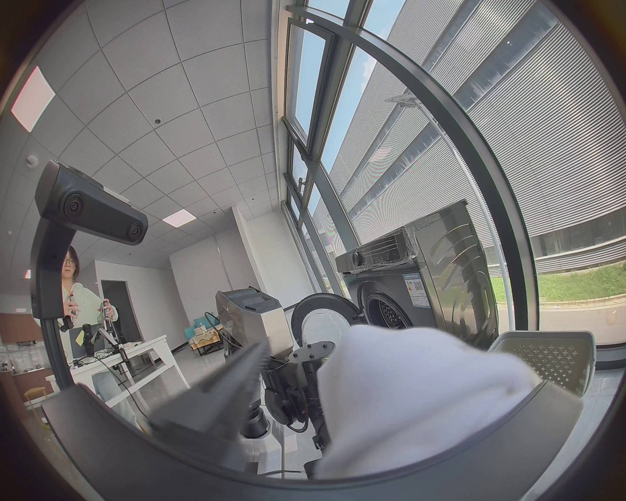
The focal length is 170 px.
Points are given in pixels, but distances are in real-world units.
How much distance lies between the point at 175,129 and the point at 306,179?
6.815ft

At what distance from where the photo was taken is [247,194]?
399.4 centimetres

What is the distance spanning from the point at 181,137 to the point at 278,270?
4.343 metres

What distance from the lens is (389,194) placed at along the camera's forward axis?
111.4 cm

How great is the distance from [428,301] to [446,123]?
25.40 inches

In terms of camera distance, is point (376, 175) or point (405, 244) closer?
point (405, 244)

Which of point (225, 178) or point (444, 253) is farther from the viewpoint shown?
point (225, 178)

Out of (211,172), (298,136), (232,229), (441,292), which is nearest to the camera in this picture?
(441,292)

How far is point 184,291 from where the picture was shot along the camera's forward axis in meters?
4.869

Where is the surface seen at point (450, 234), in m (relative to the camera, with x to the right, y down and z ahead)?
(0.445, -0.051, 0.457)

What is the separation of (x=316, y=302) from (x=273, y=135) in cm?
274.2

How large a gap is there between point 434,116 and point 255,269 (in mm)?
4469

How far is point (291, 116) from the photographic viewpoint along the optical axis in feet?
6.878

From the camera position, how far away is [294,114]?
2.060 m

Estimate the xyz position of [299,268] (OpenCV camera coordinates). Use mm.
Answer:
(-440, 606, 5490)

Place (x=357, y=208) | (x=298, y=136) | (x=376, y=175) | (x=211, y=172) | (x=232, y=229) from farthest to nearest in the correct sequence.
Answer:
1. (x=232, y=229)
2. (x=211, y=172)
3. (x=298, y=136)
4. (x=357, y=208)
5. (x=376, y=175)

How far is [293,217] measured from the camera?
535.7 cm

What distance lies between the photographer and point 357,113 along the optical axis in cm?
104.3

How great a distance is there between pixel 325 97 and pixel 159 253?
645.8 centimetres

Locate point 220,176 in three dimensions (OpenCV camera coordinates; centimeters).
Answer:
(-178.8, -143.1, 290.3)

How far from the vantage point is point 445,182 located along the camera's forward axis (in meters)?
0.652

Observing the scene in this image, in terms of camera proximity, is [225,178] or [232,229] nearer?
[225,178]

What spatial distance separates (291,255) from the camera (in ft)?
18.064
